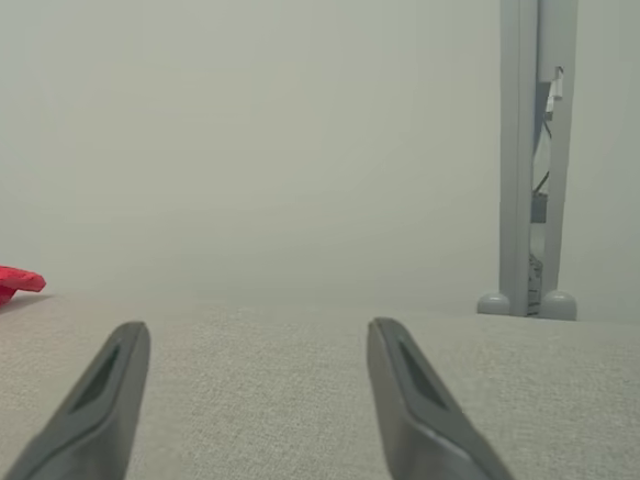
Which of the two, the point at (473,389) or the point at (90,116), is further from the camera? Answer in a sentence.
The point at (90,116) lies farther out.
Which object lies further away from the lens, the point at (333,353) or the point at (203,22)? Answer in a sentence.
The point at (203,22) sits farther back.
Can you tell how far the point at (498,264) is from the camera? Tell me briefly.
Approximately 70.0 cm.
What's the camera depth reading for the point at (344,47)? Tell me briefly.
Around 66.5 cm.
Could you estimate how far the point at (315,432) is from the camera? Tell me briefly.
Approximately 29.5 cm.
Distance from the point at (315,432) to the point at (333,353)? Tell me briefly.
Roughly 8.8 cm.
